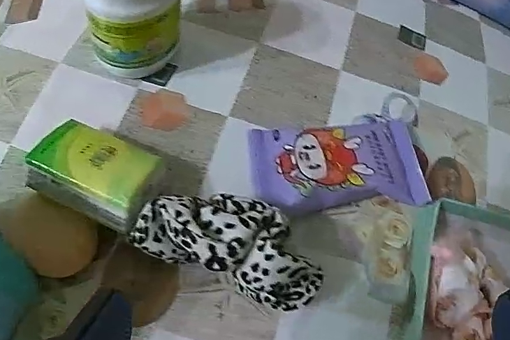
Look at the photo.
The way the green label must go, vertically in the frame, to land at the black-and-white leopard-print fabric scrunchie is down.
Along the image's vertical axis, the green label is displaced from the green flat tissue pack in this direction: up.
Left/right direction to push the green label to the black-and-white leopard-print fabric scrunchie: right.
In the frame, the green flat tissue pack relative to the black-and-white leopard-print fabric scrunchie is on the left.
